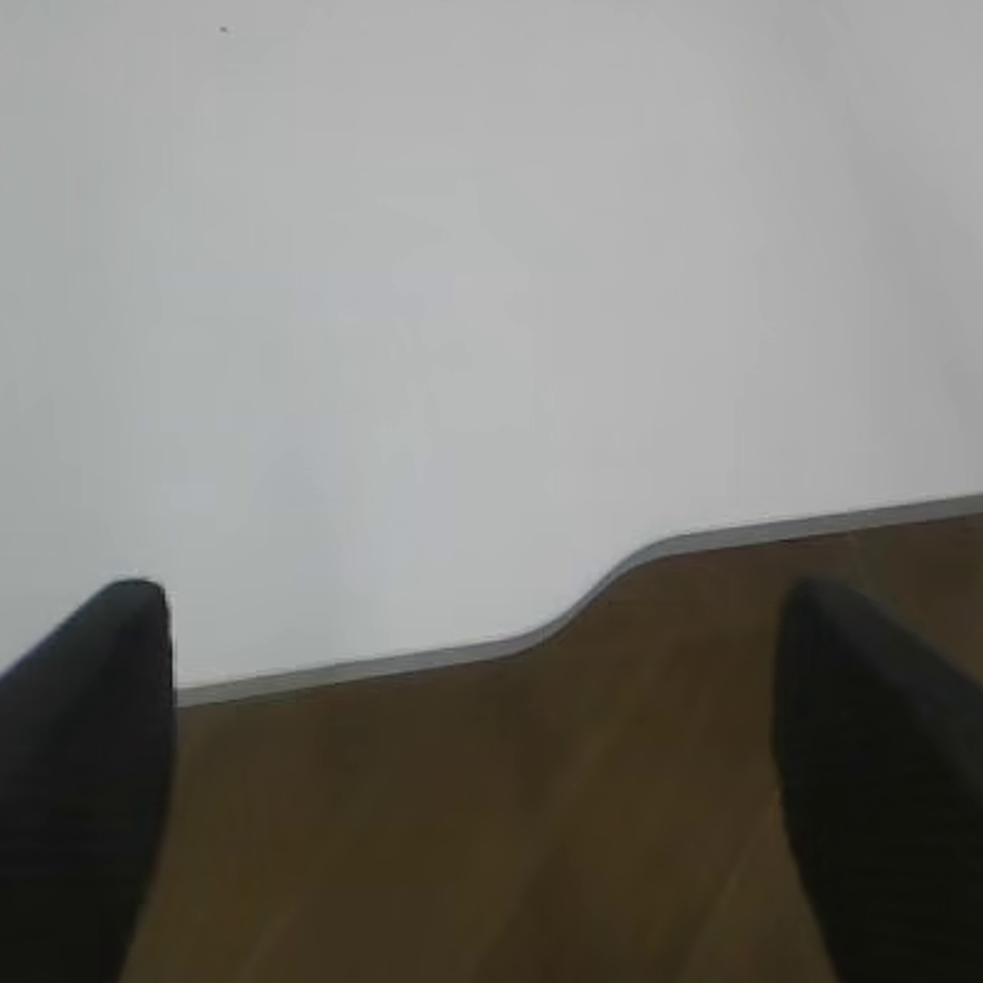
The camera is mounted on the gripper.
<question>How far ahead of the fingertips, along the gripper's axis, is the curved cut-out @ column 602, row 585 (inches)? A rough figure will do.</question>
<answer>9 in</answer>
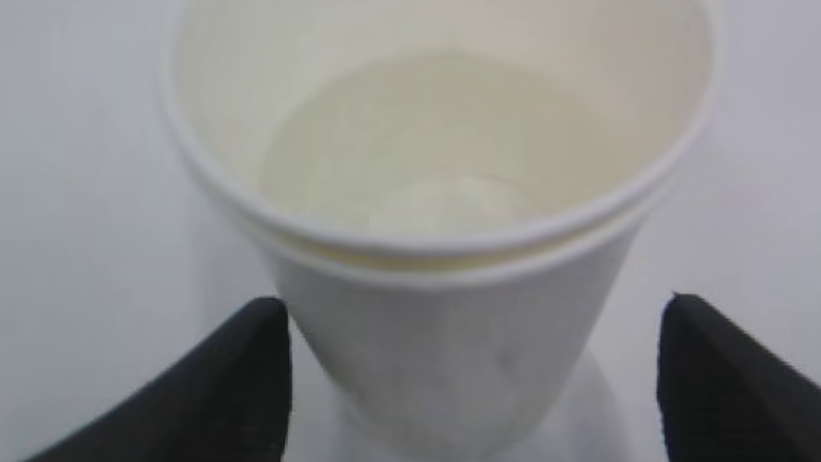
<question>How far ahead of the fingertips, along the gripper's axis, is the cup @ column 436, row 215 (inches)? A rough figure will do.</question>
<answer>2 in</answer>
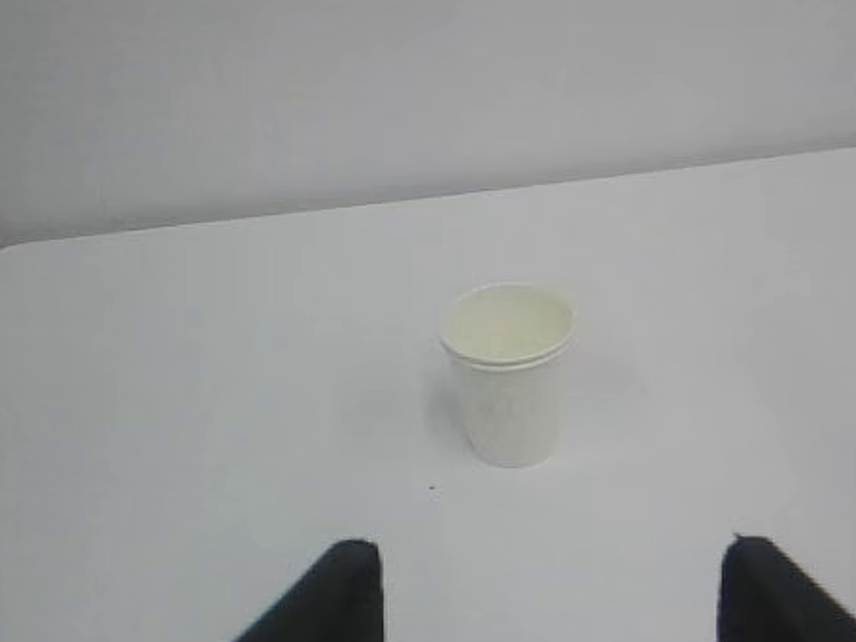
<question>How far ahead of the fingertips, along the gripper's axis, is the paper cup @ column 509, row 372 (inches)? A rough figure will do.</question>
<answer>14 in</answer>
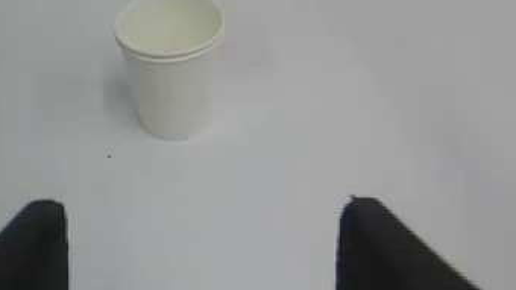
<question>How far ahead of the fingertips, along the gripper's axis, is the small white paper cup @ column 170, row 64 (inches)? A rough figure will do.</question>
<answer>14 in</answer>
